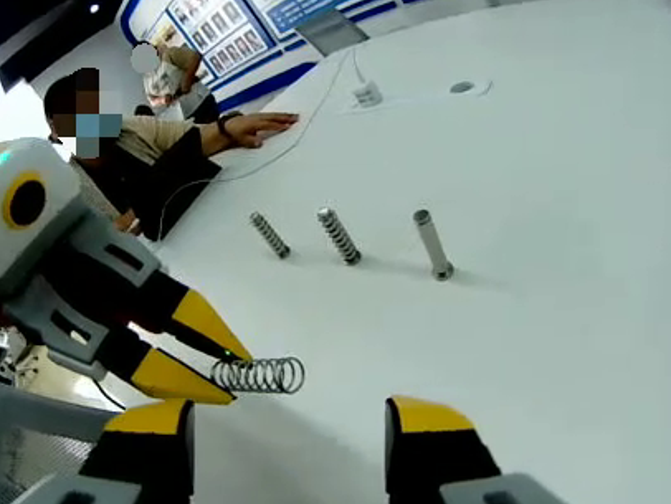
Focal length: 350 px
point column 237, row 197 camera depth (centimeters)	56
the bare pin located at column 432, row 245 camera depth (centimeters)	23
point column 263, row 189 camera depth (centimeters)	53
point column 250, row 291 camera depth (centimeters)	36
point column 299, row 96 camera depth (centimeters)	87
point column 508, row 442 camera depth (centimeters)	15
